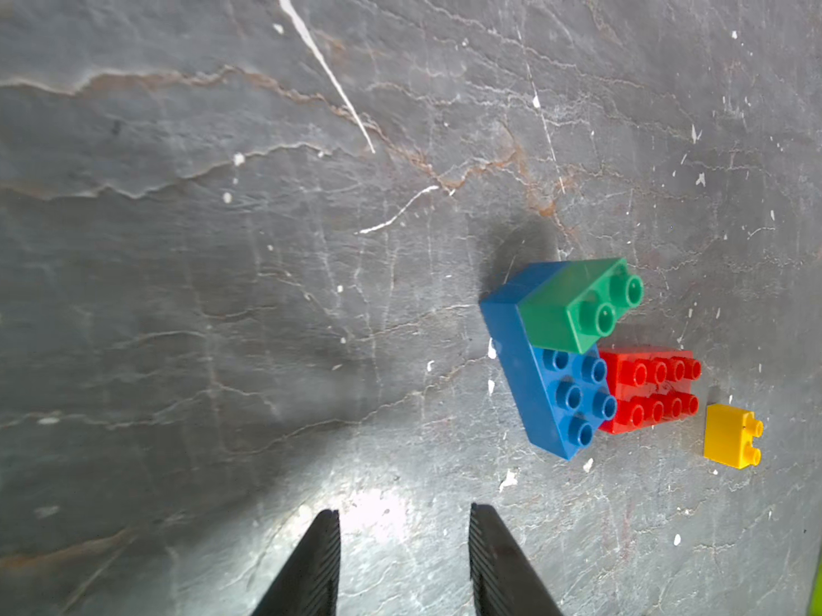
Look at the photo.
> distance gripper fingertips→the lime green brick seen at x=569, y=313? Roughly is fine.
About 7 cm
